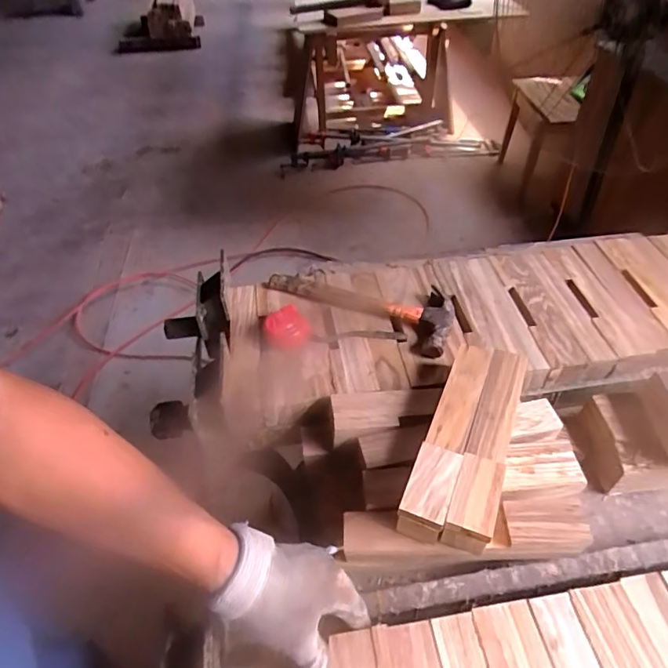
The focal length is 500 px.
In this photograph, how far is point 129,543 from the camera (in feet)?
1.284

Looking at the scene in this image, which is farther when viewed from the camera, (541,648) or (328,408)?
(328,408)

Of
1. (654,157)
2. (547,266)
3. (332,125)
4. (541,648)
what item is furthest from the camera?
(332,125)

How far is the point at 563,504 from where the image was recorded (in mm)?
534

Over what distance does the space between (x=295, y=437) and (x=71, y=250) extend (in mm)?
1878

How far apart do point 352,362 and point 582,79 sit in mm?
1728

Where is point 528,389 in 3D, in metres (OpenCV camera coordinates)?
(0.273, 0.078, 0.703)

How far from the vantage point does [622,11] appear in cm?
107.0

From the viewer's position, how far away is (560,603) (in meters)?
0.485

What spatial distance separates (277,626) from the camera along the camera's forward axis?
420 millimetres

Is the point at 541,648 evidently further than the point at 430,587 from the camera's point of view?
No

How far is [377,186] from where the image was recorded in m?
2.504

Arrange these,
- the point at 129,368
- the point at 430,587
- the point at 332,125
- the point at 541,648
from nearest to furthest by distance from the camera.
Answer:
1. the point at 541,648
2. the point at 430,587
3. the point at 129,368
4. the point at 332,125

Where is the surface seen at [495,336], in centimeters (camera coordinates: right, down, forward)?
(23.4, 0.4, 72.5)

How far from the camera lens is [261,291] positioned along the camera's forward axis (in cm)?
80.6

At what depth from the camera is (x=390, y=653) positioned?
464 mm

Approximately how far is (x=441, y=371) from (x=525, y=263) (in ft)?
0.941

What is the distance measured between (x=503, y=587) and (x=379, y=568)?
0.135 meters

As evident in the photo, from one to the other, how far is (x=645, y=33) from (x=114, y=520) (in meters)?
1.502

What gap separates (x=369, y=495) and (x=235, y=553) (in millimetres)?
190

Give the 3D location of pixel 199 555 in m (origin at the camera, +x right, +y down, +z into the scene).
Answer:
(-0.108, 0.178, 0.401)

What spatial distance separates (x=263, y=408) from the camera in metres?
0.657

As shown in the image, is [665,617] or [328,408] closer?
[665,617]
